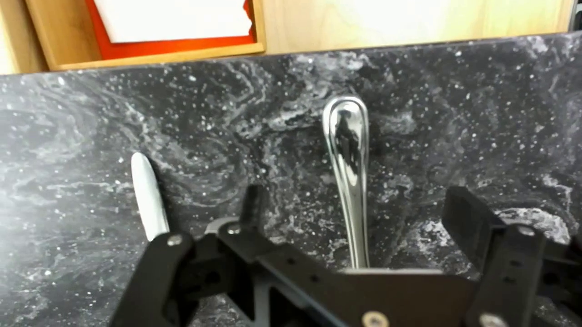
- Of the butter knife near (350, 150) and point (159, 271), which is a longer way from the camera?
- The butter knife near (350, 150) is further away.
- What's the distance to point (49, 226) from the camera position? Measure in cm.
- I'd estimate 17.4 cm.
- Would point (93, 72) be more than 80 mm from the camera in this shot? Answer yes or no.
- Yes.
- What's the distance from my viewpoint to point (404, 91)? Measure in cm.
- Close to 16.2 cm.
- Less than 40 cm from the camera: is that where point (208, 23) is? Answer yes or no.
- Yes.
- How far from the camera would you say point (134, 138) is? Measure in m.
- Maybe 0.162 m.
